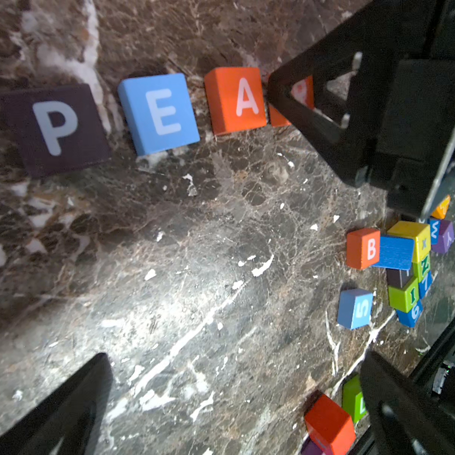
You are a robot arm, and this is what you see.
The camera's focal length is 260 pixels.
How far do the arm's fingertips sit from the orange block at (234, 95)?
About 12.2 centimetres straight-line.

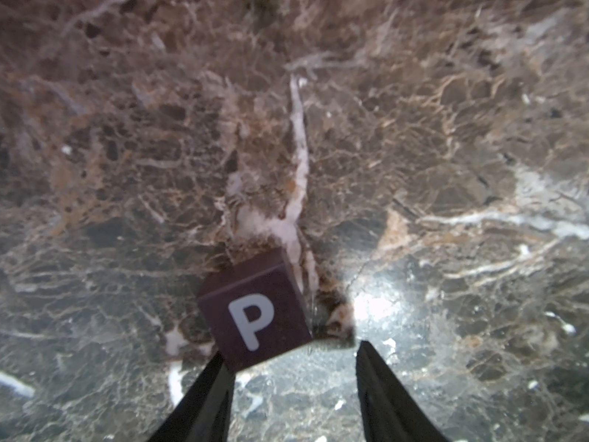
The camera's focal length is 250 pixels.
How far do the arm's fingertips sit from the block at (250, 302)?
About 3.4 centimetres straight-line.

